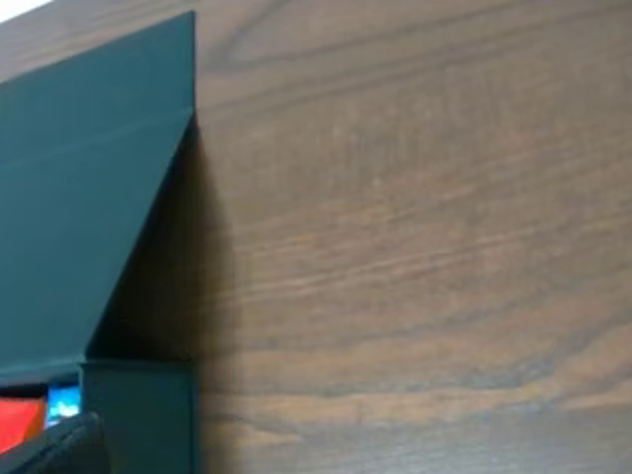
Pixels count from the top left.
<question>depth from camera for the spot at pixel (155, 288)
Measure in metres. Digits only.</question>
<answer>0.432</answer>
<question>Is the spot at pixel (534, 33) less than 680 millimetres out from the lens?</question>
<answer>yes</answer>
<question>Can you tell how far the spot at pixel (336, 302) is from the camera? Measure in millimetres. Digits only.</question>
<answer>364</answer>
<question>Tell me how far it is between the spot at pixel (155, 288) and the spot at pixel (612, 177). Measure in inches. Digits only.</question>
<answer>11.2</answer>
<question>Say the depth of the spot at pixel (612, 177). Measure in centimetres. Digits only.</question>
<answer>29.9</answer>
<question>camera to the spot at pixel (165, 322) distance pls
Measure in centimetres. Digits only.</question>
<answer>42.2</answer>
